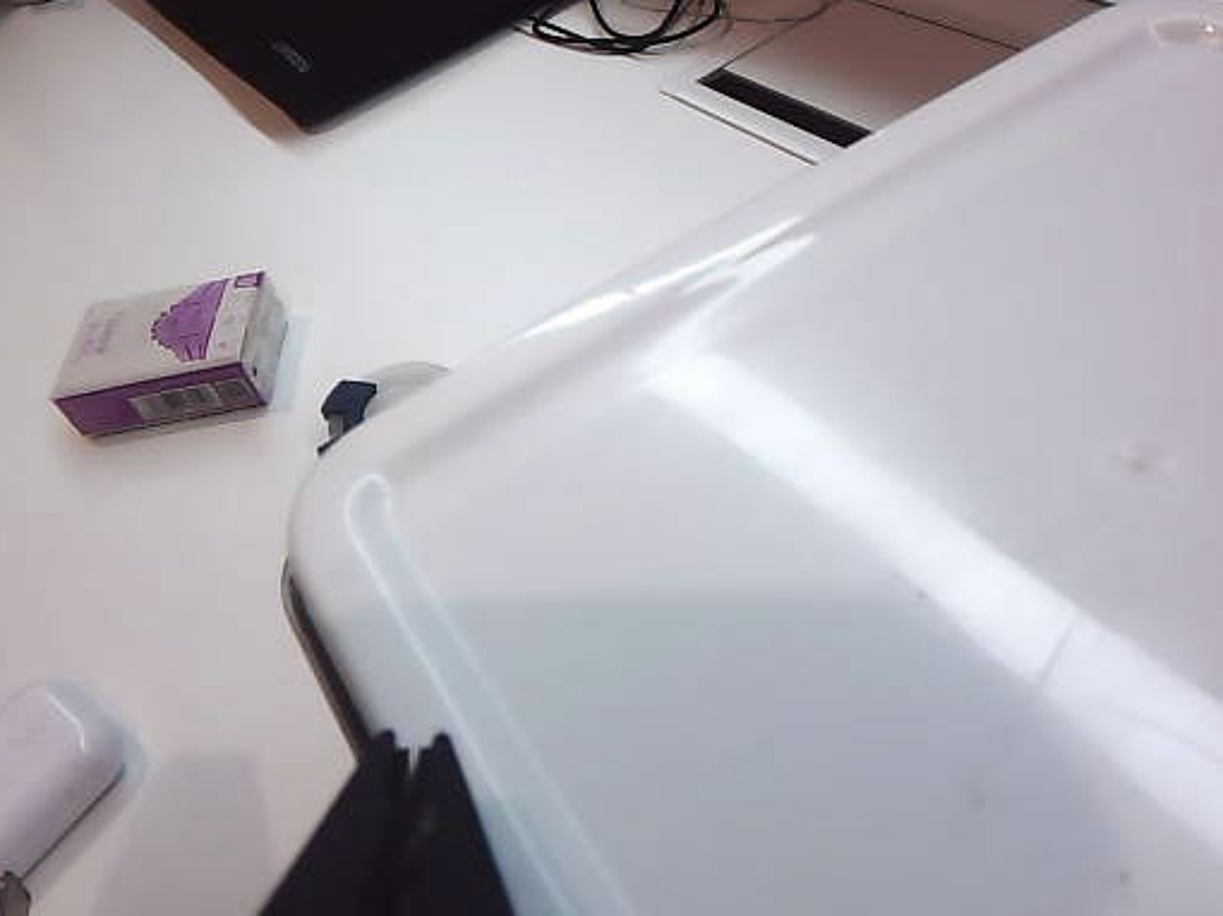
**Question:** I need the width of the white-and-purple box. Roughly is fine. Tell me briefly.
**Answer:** A grasp on the white-and-purple box requires a jaw opening of about 6 centimetres.

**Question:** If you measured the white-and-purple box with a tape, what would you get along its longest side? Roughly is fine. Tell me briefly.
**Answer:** The maximum extent of the white-and-purple box is roughly 8 centimetres.

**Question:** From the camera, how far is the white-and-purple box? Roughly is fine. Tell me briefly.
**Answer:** From the viewpoint of this photo, the white-and-purple box is 40 centimetres away.

